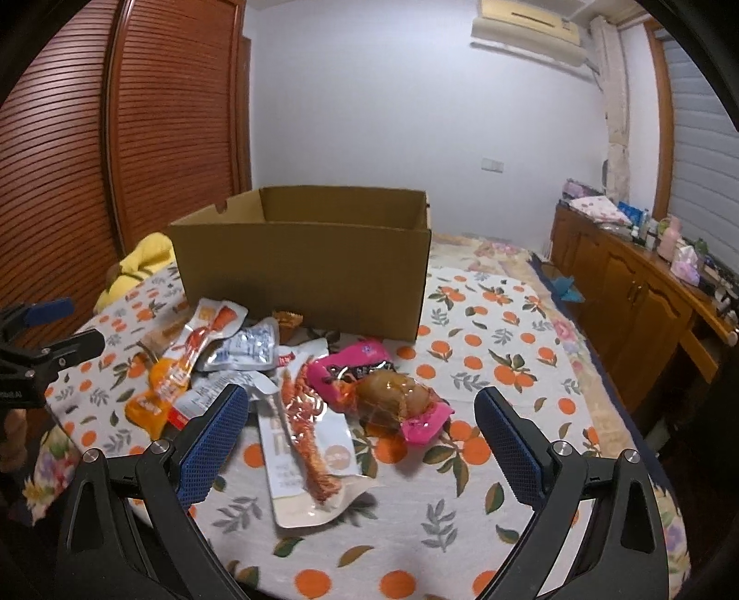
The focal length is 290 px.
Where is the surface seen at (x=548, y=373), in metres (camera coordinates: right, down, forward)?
(0.198, 0.071, 0.250)

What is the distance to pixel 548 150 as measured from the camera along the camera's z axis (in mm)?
1587

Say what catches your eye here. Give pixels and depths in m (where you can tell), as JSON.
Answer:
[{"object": "wooden wardrobe", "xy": [115, 138]}, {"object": "red strip", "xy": [304, 443], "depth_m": 0.176}, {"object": "pink-wrapped egg snack", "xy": [383, 390], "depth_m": 0.199}, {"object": "low cabinet", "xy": [637, 295]}]

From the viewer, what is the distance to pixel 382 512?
0.490 ft

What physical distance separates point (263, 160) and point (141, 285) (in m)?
2.130

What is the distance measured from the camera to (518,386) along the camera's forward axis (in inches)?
9.48

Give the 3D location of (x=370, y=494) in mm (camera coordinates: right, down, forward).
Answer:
(6, 127, 161)

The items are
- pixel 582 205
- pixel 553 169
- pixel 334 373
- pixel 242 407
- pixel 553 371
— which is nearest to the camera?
pixel 242 407

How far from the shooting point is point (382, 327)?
299 millimetres

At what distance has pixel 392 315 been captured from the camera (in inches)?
11.37

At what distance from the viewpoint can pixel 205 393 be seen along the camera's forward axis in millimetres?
201

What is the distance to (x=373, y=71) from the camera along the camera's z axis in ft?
5.169

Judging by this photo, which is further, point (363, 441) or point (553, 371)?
point (553, 371)

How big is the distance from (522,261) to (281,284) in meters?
1.304

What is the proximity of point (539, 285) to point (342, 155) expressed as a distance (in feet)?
5.592

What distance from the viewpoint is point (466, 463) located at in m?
0.178

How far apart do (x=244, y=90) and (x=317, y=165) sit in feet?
3.034

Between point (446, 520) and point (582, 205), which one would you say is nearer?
point (446, 520)
